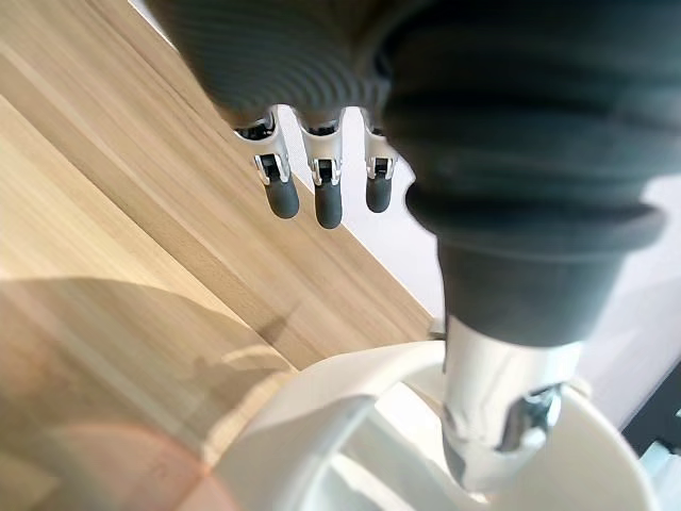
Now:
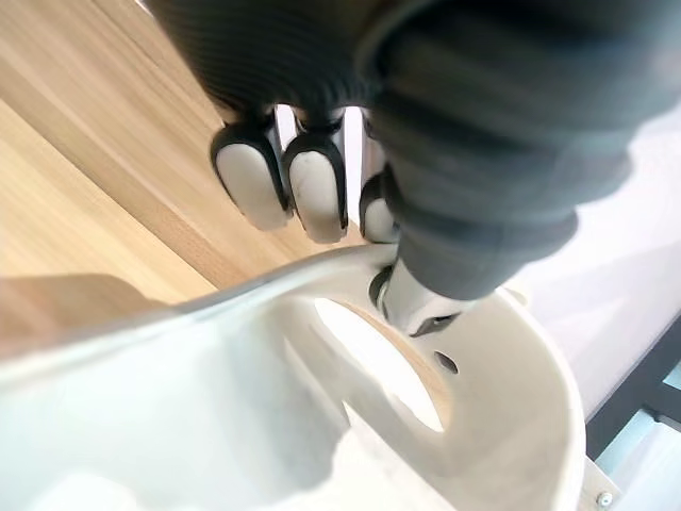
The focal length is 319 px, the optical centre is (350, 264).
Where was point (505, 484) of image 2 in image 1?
out of view
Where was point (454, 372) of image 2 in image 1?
hidden
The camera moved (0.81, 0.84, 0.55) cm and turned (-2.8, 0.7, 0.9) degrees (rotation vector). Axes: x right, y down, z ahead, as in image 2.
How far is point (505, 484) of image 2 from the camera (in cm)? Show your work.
Match in image 1: out of view, so can't triangulate
Depth by eye: about 13.2 cm
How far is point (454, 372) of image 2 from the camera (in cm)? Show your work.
Match in image 1: hidden, so can't triangulate
Depth by eye: about 15.9 cm
